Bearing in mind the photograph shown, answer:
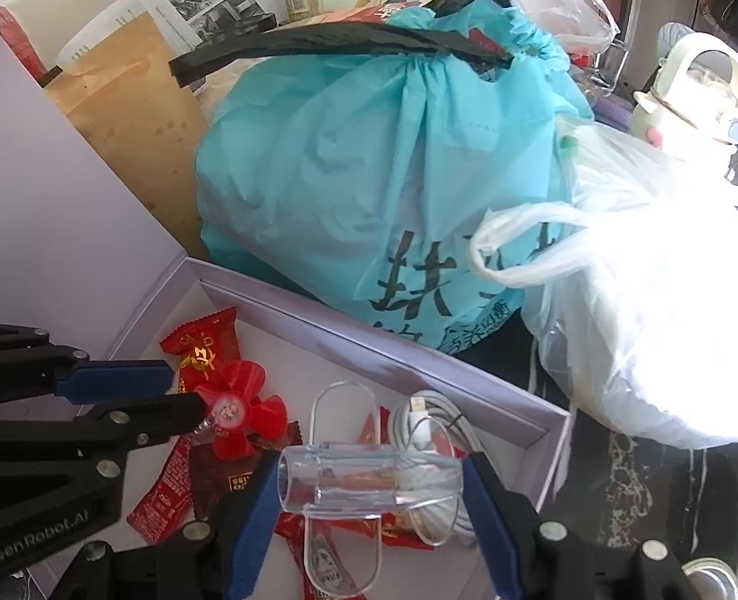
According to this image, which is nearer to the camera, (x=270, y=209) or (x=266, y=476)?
(x=266, y=476)

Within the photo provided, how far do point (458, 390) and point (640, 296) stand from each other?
0.303ft

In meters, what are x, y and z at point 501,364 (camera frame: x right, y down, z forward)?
(0.079, 0.037, 0.207)

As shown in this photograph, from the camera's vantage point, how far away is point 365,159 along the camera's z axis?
11.7 centimetres

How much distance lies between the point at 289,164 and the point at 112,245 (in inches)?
4.73

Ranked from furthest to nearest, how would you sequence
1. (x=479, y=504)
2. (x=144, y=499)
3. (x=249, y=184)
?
(x=144, y=499), (x=249, y=184), (x=479, y=504)

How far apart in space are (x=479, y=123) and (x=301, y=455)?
0.127 metres

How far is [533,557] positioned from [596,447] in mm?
151

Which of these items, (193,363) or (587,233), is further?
(193,363)

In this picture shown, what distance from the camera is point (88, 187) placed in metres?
0.152

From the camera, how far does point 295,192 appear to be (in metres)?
0.124

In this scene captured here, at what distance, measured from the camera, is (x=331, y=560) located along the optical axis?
0.463ft

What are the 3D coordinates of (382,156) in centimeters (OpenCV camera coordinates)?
(0.4, -4.8, 11.7)

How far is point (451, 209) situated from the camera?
118 mm

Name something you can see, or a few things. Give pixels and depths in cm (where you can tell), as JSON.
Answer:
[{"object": "clear holder", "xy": [369, 479]}, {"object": "red fan", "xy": [236, 413], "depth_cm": 16.4}]

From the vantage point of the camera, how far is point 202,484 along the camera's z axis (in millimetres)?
168

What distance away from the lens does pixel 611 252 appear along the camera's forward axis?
0.122m

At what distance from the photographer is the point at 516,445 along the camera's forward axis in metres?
0.175
